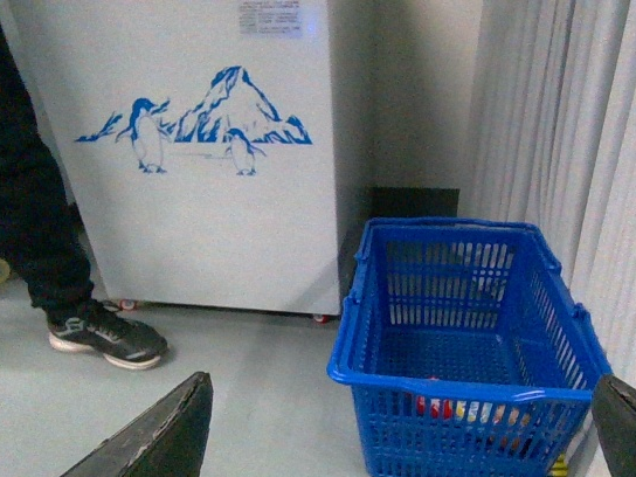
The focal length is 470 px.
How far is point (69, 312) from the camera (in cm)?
93.7
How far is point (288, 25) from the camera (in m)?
0.71
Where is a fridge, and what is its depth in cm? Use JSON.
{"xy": [198, 153], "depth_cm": 85.2}
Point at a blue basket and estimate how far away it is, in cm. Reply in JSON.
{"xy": [465, 352], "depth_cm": 89.1}
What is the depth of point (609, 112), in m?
0.51
